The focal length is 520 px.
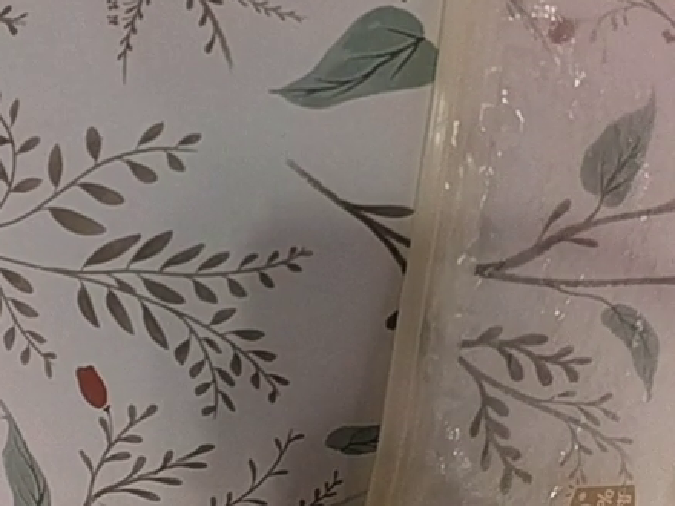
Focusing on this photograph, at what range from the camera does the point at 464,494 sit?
0.350 ft

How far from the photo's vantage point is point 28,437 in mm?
99

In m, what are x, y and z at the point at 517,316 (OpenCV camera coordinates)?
(0.038, 0.013, 0.106)

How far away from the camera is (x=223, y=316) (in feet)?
0.333

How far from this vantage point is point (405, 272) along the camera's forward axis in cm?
10.4

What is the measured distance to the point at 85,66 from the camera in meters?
0.097

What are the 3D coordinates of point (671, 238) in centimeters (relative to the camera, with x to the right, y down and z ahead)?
(8.0, -0.4, 10.8)

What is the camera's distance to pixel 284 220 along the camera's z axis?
10.2 cm

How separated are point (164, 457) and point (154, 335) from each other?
0.027 metres

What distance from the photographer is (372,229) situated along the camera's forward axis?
0.103m

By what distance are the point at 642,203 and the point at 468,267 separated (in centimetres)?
4.6

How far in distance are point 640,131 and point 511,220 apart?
4.1cm

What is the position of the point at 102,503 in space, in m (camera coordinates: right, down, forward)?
(-0.054, 0.056, 0.101)

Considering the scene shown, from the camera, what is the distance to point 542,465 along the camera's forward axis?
108 millimetres

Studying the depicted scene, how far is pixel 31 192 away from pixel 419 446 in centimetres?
9.9

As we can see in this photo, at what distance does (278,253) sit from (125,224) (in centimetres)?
3.2

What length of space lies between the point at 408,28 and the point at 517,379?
78mm

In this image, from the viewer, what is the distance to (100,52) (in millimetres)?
97
